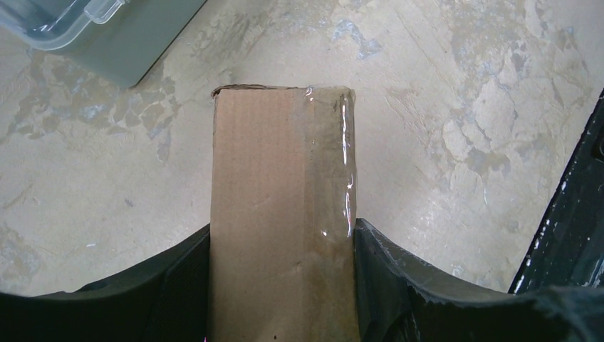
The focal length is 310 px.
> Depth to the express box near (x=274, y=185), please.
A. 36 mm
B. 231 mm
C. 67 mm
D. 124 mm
D.
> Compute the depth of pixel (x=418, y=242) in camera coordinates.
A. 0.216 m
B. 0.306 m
B.
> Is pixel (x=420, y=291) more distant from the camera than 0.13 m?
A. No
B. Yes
A.
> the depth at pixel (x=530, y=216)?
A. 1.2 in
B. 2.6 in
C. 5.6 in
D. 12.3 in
D.
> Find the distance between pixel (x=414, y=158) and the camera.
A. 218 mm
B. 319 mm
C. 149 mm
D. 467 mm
B.
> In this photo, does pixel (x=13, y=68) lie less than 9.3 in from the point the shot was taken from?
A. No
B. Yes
A.
